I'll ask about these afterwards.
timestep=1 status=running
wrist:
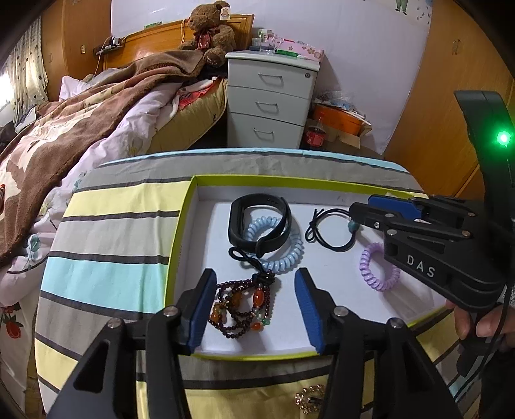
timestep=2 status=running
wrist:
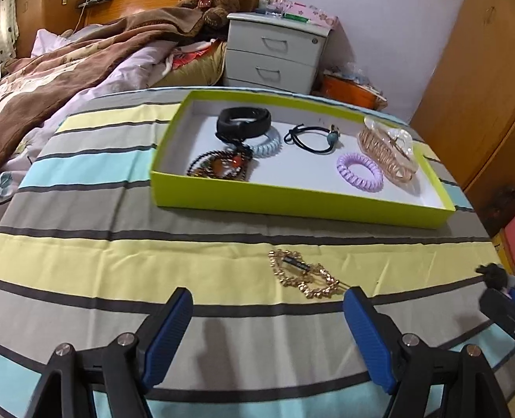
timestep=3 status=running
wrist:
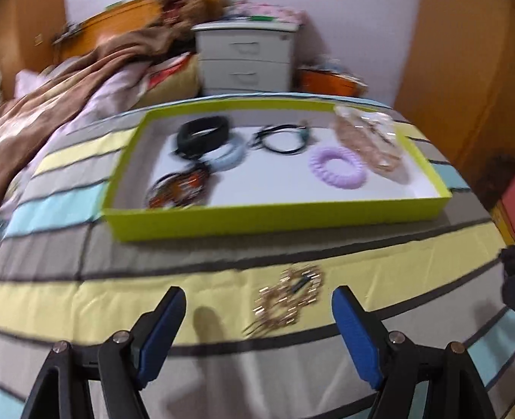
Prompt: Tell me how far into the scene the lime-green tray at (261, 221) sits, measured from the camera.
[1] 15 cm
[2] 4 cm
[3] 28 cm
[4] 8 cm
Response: [1] 15 cm

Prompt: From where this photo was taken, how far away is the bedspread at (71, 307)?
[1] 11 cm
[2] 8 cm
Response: [1] 11 cm

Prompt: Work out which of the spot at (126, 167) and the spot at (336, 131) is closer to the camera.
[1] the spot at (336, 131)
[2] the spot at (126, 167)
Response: [2] the spot at (126, 167)

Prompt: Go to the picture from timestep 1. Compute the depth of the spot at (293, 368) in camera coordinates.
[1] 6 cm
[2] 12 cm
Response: [2] 12 cm

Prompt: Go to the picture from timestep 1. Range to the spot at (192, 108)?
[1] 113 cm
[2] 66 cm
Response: [2] 66 cm

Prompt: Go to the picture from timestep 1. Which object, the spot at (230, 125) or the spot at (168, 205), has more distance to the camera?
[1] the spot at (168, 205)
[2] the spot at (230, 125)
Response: [2] the spot at (230, 125)

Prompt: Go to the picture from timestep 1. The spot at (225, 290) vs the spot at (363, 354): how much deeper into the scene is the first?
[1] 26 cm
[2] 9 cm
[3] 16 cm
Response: [2] 9 cm

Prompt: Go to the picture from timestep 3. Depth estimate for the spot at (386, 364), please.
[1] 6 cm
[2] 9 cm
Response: [1] 6 cm

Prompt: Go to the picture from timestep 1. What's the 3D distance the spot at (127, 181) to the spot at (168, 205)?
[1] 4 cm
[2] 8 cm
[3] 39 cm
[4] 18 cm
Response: [2] 8 cm

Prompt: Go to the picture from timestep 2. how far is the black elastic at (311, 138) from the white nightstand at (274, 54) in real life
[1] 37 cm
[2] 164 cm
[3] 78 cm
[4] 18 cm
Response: [3] 78 cm

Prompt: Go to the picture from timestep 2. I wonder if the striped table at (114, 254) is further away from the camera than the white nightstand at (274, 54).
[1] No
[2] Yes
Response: [1] No

